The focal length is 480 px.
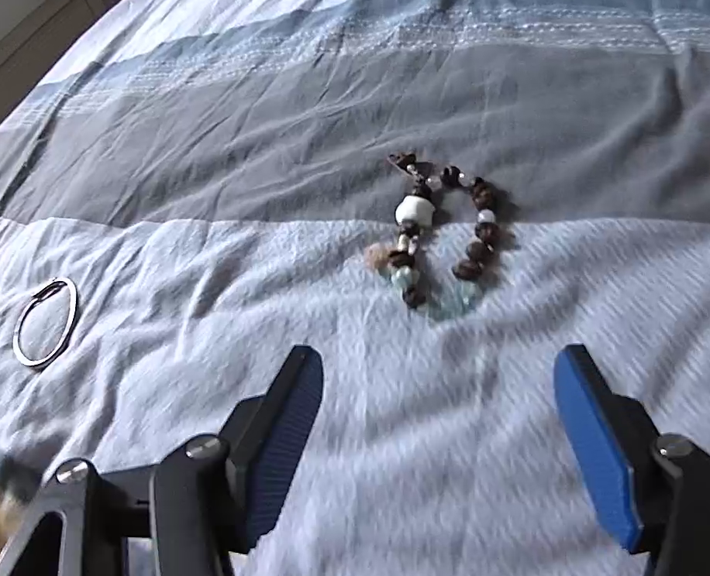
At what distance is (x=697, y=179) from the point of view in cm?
17.7

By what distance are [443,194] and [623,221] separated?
0.282 feet

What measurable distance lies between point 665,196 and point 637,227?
0.024 m

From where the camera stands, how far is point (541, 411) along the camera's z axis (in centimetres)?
15.8

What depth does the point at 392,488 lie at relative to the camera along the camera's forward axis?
16.0cm

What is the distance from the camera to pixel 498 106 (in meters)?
0.245

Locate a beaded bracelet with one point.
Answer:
(442, 234)

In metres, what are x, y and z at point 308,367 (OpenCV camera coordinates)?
(-0.012, 0.019, 0.114)

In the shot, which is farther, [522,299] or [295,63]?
[295,63]

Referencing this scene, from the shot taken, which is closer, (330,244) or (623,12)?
(330,244)

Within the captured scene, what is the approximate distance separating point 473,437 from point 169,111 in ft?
1.173

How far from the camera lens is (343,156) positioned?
260mm

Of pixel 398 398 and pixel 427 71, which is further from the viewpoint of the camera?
pixel 427 71

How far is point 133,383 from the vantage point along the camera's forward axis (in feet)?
0.748

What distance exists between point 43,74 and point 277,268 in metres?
1.455

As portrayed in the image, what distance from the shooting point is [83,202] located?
0.344 meters

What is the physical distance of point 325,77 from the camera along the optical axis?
315 mm

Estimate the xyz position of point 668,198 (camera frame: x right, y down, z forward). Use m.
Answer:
(0.140, -0.038, 0.178)
